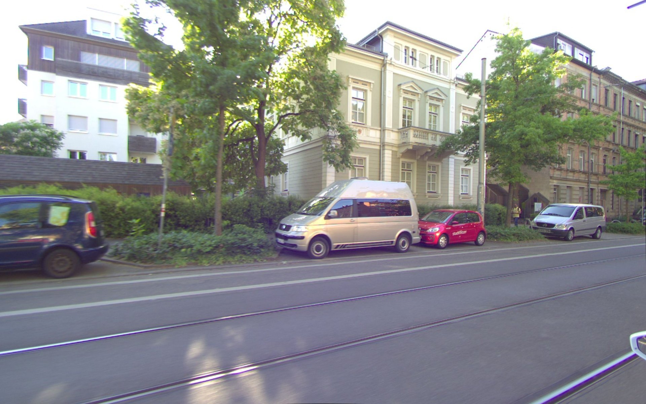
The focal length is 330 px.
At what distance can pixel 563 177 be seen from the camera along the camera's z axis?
3112 cm

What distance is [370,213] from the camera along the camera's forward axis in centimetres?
1087

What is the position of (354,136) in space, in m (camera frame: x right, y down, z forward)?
(1.61, -3.70, 18.75)

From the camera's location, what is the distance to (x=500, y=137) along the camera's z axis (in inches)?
600

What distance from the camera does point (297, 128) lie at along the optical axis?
49.1 ft

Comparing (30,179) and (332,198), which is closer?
(332,198)

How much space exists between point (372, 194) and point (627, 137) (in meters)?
44.1

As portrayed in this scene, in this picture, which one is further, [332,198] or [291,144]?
[291,144]

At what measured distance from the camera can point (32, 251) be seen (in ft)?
21.6

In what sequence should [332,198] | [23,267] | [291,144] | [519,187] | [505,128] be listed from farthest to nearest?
[519,187], [291,144], [505,128], [332,198], [23,267]

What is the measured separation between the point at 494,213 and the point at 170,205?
20.5 m

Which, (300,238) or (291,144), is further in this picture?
(291,144)

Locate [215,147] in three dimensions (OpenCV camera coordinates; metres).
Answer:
(-3.13, -1.55, 9.45)

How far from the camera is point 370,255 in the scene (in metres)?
9.95

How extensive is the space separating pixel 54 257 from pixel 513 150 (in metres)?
18.0

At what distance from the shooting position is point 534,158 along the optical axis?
2685 centimetres

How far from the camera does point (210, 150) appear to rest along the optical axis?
9.50 meters

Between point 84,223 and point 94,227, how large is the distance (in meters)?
0.25

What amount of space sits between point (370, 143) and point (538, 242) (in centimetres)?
972

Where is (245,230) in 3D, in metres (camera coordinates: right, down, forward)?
(-2.48, 0.77, 10.30)

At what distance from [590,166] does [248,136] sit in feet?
117

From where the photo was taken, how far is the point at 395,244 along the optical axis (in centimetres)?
1154

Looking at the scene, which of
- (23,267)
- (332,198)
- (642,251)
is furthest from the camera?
(642,251)
